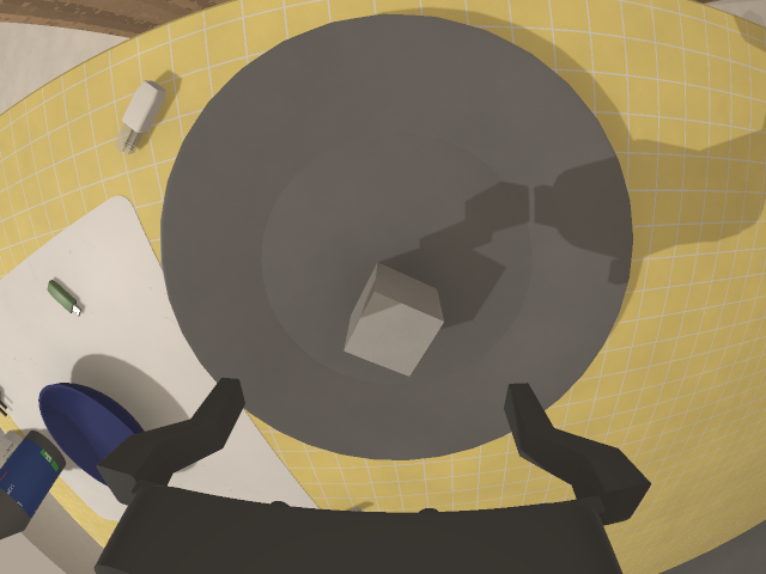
sideways offset the plug @ (64,298) vs gripper
I need it in mm.
232 mm left
Determine how far the end effector tips are from the bowl @ (85,423). I need it in mm.
320 mm
Find: distance between gripper tips and the plug @ (140,115). I need it in mm.
181 mm
Teleop check — nudging the hand 70 mm forward, would it still be short of the cube @ (394,321)? Write 1 for yes and 0 for no.
0
The gripper should point straight at the cube @ (394,321). How far must it move in each in-plane direction, in mm?
8 mm right, 10 mm up
Would the gripper have to move left or right to meet point (91,63)?
Left
How long is a straight line from the fingertips to the plate @ (411,195), in mm?
100 mm
